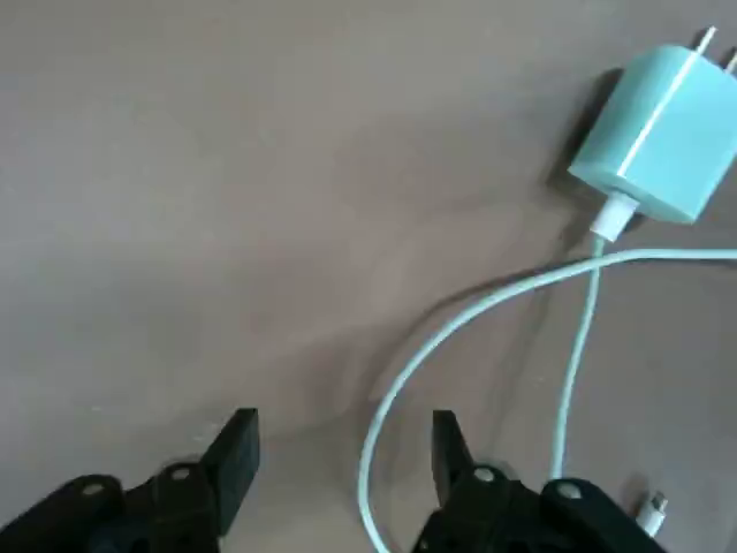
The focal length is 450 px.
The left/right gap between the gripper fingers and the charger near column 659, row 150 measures 100 millimetres right.
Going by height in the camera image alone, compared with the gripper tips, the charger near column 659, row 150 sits higher.
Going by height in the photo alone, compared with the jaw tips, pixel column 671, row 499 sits lower.
